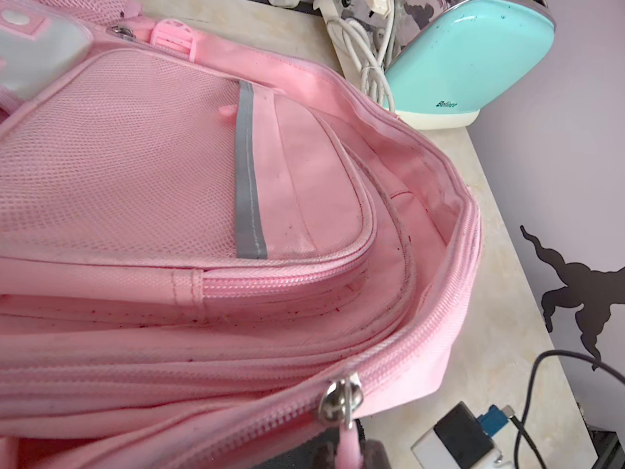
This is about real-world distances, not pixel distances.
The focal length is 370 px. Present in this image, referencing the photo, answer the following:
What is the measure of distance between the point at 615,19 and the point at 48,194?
704 mm

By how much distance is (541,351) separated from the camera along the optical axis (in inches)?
21.43

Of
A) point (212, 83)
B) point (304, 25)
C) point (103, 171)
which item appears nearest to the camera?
point (103, 171)

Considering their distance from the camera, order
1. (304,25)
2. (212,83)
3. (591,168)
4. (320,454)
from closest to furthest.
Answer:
(320,454), (212,83), (304,25), (591,168)

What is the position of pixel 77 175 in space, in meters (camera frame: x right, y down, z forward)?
(-0.098, -0.022, 0.167)

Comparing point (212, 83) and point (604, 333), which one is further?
point (604, 333)

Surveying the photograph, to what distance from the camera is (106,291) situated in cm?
13.1

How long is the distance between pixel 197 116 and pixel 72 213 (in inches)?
4.38

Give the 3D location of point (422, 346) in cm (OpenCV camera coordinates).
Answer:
(3.6, 3.4, 11.6)

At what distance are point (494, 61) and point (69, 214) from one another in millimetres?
484

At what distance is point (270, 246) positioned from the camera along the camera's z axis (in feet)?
0.51

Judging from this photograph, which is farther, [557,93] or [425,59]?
[557,93]

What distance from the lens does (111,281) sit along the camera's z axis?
13.1cm

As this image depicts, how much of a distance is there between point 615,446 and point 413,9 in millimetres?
685

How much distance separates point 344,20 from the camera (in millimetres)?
448

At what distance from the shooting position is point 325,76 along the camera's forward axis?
30.9 centimetres

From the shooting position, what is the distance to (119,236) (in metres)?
0.14

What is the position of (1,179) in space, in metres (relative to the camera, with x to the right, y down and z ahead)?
(-0.119, -0.019, 0.155)

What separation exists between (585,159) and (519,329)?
27.6 centimetres

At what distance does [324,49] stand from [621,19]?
0.42 meters

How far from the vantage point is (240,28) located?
44.9cm

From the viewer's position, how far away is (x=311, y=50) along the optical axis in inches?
19.56
